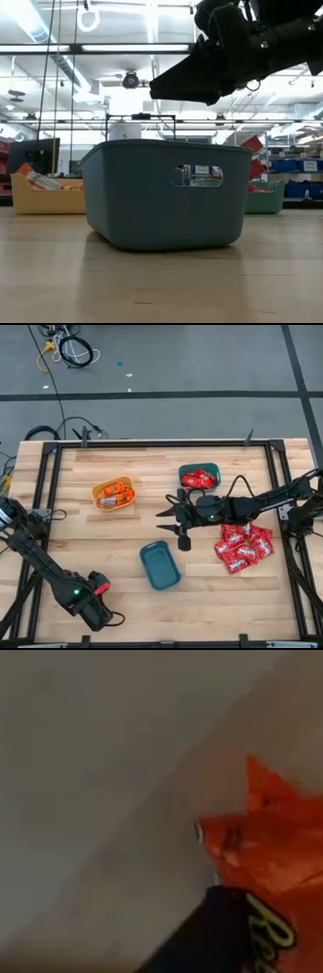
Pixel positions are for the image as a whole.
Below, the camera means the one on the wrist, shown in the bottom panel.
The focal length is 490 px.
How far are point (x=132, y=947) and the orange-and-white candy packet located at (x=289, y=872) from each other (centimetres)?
5.1 centimeters.
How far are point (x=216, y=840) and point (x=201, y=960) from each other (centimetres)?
2.6 centimeters.
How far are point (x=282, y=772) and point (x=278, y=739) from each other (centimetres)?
0.7 centimeters.
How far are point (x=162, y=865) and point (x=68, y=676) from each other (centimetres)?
4.4 centimeters.
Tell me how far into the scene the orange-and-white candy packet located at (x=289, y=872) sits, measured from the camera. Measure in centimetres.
8.6 centimeters.
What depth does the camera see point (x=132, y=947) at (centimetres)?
12.0 centimeters.
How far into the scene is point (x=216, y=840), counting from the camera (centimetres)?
9.1 centimeters.
